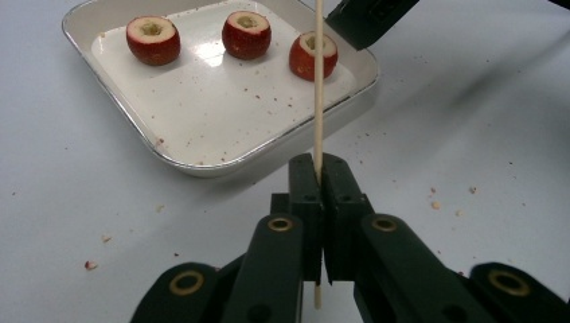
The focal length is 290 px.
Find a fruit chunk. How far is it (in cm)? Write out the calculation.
Pixel: (153, 37)
Opposite edges: (127, 41), (179, 41)
Size in pixels = 179 − 127 = 52 px
Actual size ≈ 2.8 cm
Depth = focal length × actual size ÷ size in pixels = 290 × 2.8 ÷ 52 = 15.6 cm
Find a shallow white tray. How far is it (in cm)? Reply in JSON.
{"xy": [213, 106], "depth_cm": 16.4}
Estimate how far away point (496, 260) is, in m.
0.140
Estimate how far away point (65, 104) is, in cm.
15.3
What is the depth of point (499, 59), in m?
0.254
